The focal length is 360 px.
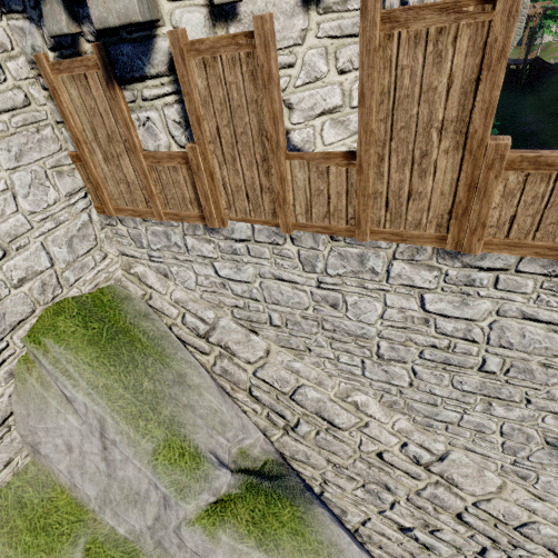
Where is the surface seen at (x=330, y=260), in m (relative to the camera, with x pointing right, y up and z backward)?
(0.65, 0.22, -4.60)

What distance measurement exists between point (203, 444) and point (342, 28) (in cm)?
599

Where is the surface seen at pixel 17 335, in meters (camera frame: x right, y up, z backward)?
(-3.70, -0.80, -4.80)

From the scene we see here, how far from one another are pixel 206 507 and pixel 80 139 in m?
5.42

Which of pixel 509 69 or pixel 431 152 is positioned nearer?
pixel 431 152

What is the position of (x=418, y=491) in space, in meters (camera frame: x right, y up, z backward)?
(2.57, -3.97, -6.62)

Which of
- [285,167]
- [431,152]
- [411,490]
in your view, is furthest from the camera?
[411,490]

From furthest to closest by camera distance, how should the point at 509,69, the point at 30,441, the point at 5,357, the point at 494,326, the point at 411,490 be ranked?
the point at 509,69 → the point at 411,490 → the point at 30,441 → the point at 5,357 → the point at 494,326

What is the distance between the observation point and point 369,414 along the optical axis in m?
6.11

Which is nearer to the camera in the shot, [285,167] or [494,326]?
[285,167]

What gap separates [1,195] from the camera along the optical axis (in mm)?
4412

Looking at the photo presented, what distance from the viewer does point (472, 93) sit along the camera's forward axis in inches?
119

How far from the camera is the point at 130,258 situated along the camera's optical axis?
6.24 m

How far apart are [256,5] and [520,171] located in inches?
127

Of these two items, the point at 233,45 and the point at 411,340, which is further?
the point at 411,340

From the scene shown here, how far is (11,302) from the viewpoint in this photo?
4.68m

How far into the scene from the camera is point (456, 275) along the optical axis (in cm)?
406

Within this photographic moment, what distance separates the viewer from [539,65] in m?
44.9

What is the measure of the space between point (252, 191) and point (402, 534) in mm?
7889

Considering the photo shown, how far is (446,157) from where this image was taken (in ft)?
11.1

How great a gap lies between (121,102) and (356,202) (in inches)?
120

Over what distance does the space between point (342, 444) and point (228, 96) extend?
5.95 metres

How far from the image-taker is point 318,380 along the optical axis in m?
6.13
